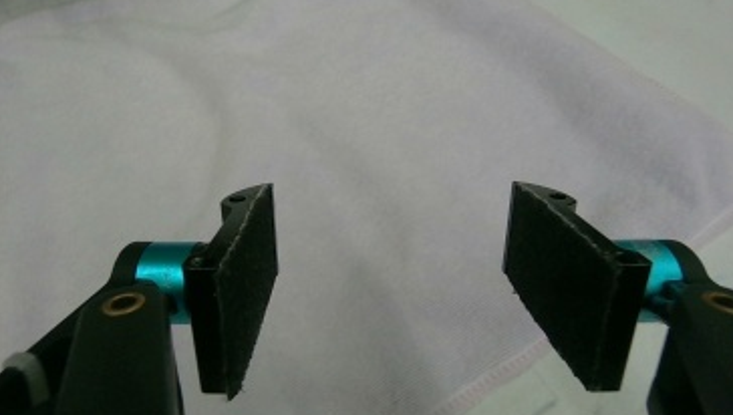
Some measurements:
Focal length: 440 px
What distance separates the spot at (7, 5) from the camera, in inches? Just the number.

12.1

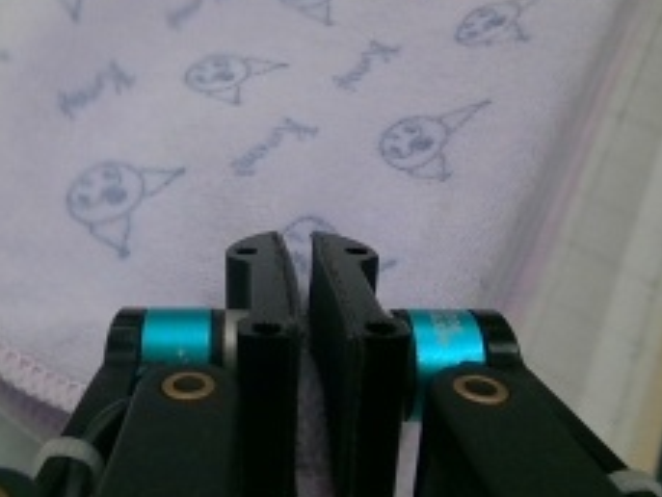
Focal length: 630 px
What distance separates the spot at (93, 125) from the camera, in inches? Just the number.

6.8

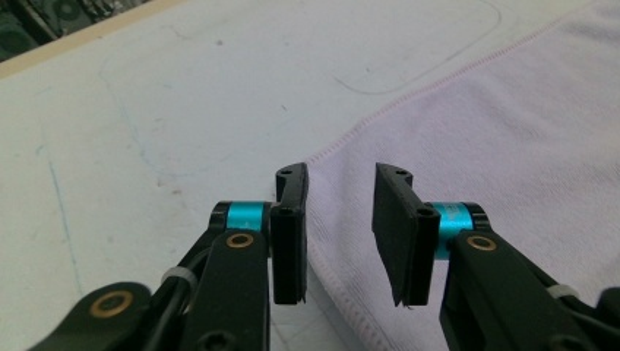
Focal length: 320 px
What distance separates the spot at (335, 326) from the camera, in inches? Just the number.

5.2

